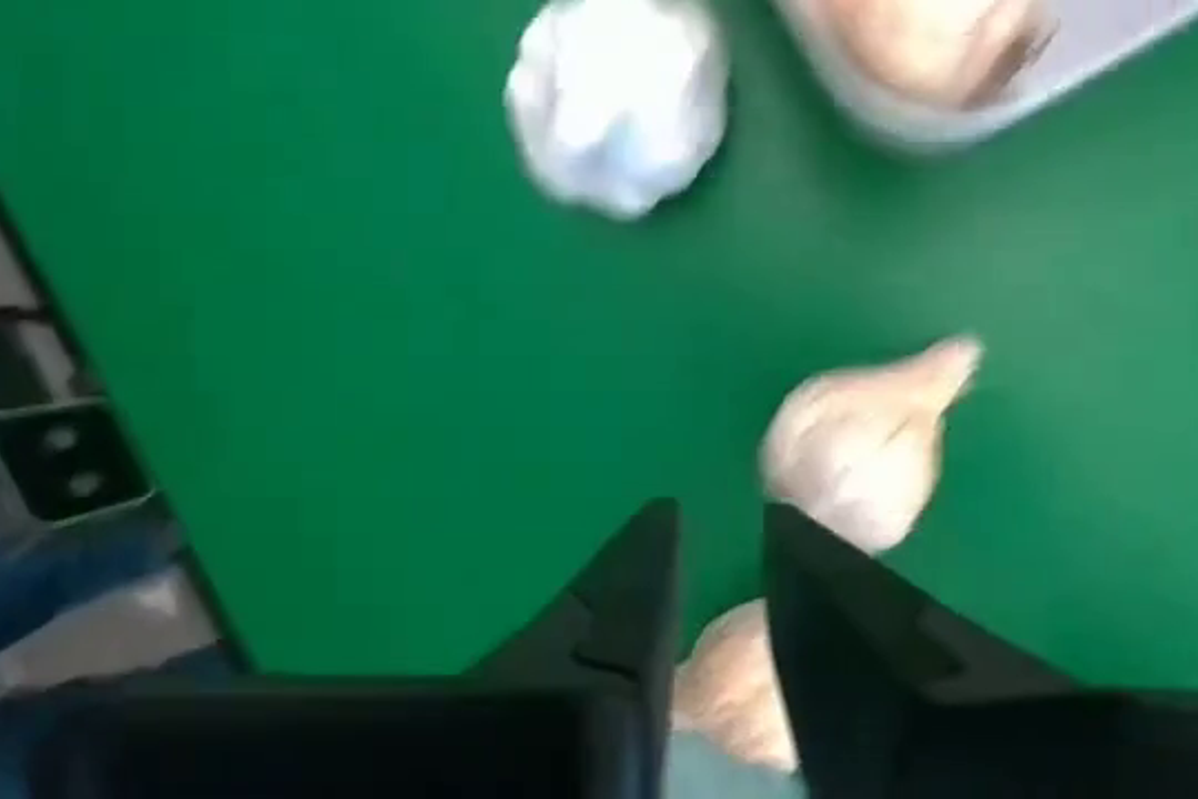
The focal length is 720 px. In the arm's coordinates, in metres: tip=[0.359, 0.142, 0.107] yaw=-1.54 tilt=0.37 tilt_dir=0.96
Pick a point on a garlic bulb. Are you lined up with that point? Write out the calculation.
Garlic bulb: pixel (850, 453)
Spot straight below the gripper: (789, 441)
Gap right in the image ≈ 0.015 m
Gap up in the image ≈ -0.001 m
Image right, in the arm's axes = (cos(yaw), sin(yaw)) = (cos(-1.54), sin(-1.54)) = (0.031, -1.000)
Image up, in the arm's axes = (-sin(yaw), cos(yaw)) = (1.000, 0.031)
Move = gap right * image right + gap up * image up = 0.015 * (0.031, -1.000) + (-0.001) * (1.000, 0.031) = (-0.001, -0.015) m
New position = tip + move = (0.359, 0.142) + (-0.001, -0.015) = (0.358, 0.127) m
Length of the move = sqrt((-0.001)^2 + (-0.015)^2) = 0.015 m
Lined up (within 0.02 m)? 0.015 < 0.02, so yes
